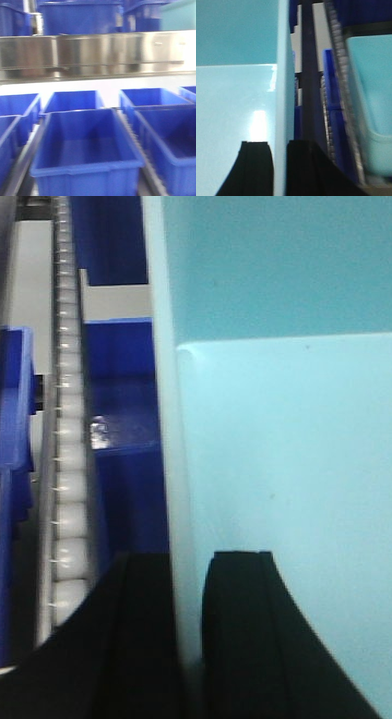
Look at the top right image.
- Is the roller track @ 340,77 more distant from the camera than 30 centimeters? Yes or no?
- Yes.
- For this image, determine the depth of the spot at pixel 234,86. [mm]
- 231 millimeters.
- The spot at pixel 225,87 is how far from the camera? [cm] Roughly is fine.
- 23 centimeters.
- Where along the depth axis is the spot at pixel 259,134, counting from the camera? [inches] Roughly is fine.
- 8 inches.
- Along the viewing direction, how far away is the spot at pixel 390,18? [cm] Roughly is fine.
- 65 centimeters.
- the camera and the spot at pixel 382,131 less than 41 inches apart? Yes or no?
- Yes.
